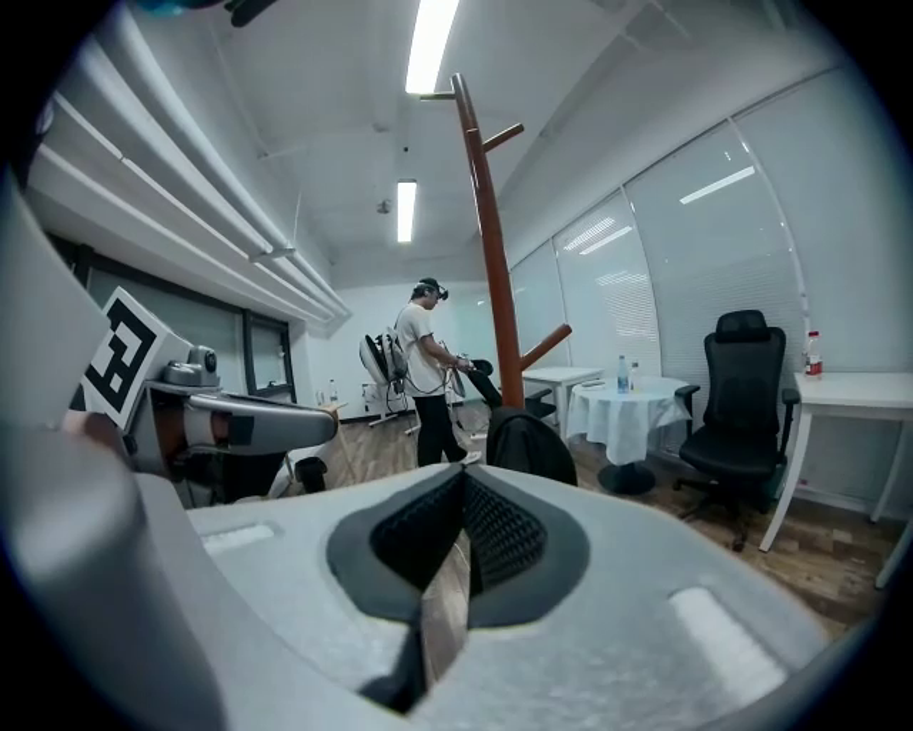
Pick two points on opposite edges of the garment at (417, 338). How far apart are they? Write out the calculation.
Physical size ≈ 70.5 cm
Endpoints: (412, 303), (427, 394)
Size in pixels = √((427 − 412)² + (394 − 303)²) = 92 px
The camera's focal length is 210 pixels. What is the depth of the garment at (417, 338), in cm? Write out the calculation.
Distance from the camera = focal length × physical size / size in pixels = 210 × 70.5 / 92 = 160.9 cm
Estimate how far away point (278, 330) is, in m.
2.409
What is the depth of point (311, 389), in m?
2.650
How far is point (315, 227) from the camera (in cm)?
274.4
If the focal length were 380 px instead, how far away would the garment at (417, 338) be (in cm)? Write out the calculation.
Distance from the camera = focal length × physical size / size in pixels = 380 × 70.5 / 92 = 291.2 cm
